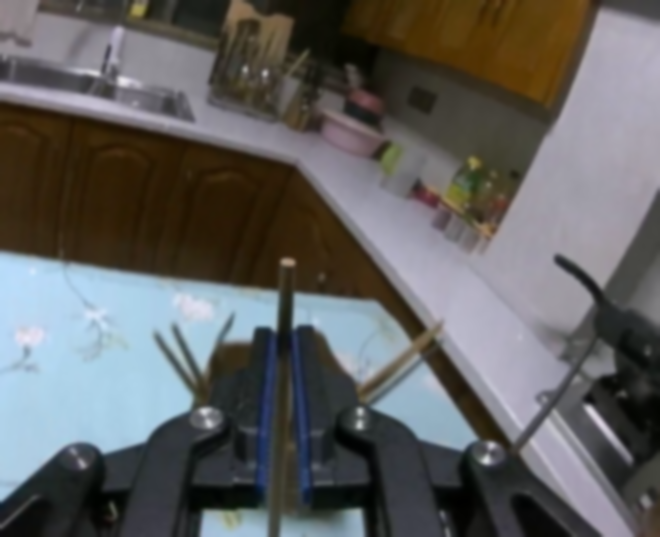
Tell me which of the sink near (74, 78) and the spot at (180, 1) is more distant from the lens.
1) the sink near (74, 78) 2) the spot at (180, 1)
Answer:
2) the spot at (180, 1)
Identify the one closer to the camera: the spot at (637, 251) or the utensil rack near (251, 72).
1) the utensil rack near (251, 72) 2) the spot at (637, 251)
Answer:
2) the spot at (637, 251)
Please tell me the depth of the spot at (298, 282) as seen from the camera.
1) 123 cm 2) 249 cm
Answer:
1) 123 cm
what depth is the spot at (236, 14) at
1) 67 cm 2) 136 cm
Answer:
2) 136 cm
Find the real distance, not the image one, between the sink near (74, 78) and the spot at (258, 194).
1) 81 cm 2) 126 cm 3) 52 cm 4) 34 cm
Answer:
1) 81 cm
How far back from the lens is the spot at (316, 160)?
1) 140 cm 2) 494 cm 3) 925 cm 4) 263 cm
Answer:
1) 140 cm
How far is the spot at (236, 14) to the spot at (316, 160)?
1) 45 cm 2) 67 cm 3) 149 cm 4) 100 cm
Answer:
2) 67 cm
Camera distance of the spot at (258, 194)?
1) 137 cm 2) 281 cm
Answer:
1) 137 cm
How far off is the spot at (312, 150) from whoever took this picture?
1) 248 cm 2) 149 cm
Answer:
2) 149 cm
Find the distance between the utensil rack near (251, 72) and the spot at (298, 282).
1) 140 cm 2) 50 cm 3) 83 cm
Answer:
3) 83 cm
